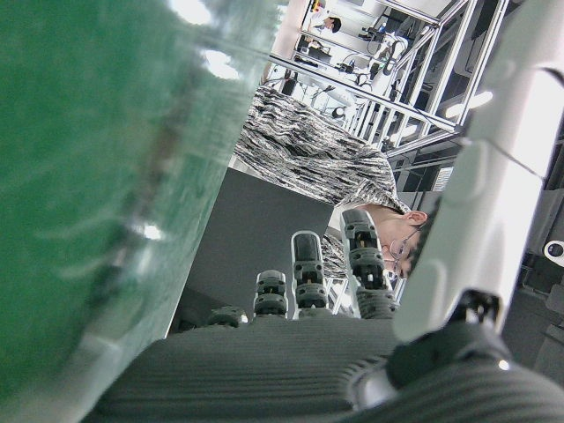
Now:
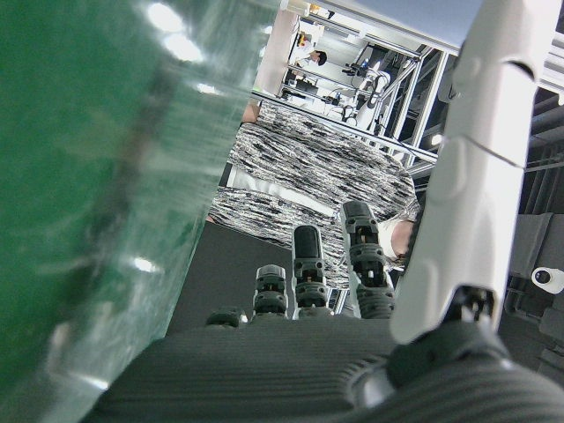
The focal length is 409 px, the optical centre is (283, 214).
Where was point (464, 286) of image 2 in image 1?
moved
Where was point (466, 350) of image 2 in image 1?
on the gripper
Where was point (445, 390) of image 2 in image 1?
on the gripper
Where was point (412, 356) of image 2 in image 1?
on the gripper
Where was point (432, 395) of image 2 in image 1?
on the gripper
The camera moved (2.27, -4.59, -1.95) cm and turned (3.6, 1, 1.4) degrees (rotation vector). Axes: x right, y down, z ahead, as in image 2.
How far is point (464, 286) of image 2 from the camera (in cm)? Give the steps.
In image 1: it moved, so can't triangulate
Depth by eye ≈ 8.7 cm
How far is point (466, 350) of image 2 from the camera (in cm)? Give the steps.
In image 1: it moves with the camera, so can't triangulate
Depth by eye ≈ 8.3 cm
